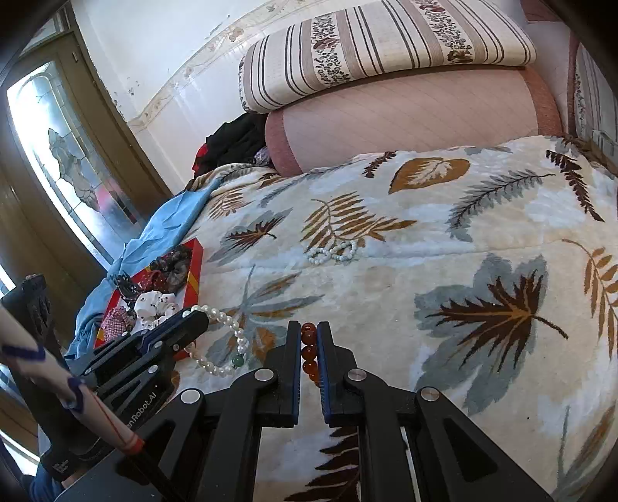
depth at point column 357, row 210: 330 millimeters.
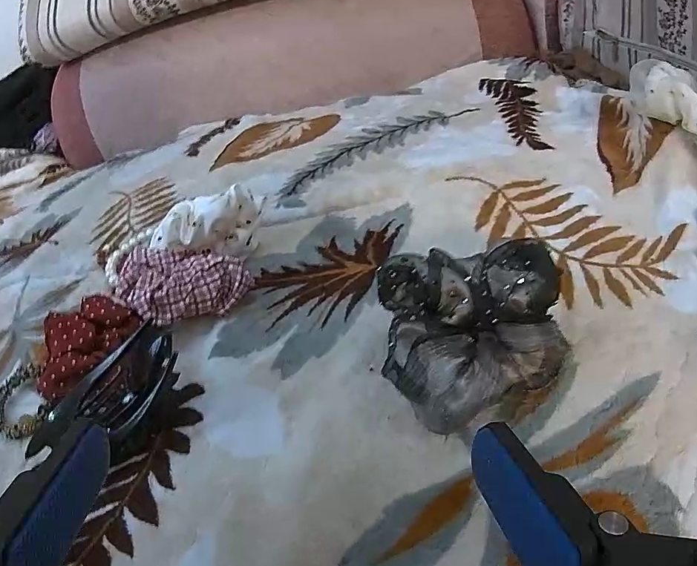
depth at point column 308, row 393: 227 millimeters.
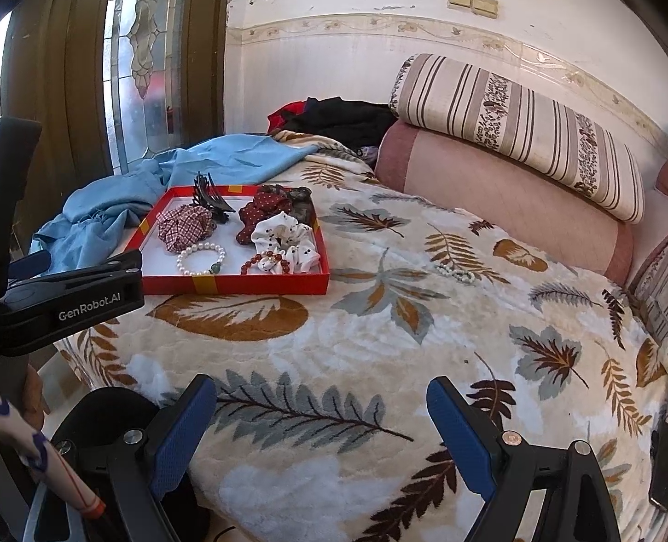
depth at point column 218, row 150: 733 millimeters.
